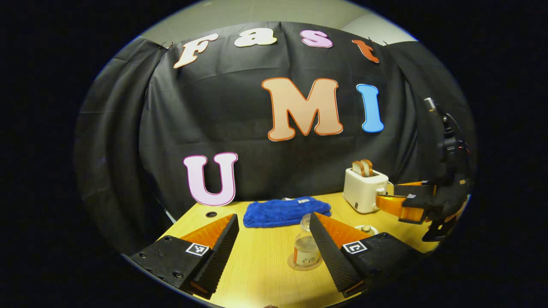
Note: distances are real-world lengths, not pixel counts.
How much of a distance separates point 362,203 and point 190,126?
81.3cm

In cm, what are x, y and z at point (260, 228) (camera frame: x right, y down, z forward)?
(-4.6, 28.4, 40.9)

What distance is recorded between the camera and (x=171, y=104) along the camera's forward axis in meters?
0.52

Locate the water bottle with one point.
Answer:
(306, 246)

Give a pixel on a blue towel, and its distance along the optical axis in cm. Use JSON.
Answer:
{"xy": [284, 211], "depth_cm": 46.8}

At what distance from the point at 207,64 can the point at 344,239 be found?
0.83m

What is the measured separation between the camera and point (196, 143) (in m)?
0.56

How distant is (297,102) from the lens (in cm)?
53.3

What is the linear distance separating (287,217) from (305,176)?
9.88 inches

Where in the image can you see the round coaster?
(295, 266)

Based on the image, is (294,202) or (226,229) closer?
(226,229)

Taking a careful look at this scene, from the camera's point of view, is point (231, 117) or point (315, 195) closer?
point (231, 117)

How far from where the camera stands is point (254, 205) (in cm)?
51.7

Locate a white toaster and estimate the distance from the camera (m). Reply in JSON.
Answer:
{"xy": [364, 190], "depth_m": 0.396}

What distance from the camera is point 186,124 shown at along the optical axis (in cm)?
53.9

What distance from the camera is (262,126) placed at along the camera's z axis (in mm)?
559

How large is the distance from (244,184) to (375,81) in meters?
0.96

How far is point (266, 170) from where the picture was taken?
1.990ft

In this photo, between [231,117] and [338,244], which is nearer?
[338,244]

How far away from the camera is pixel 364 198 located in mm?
393

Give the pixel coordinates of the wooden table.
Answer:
(261, 273)

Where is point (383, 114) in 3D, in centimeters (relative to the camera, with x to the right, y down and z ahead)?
(59.0, -25.2, 53.0)
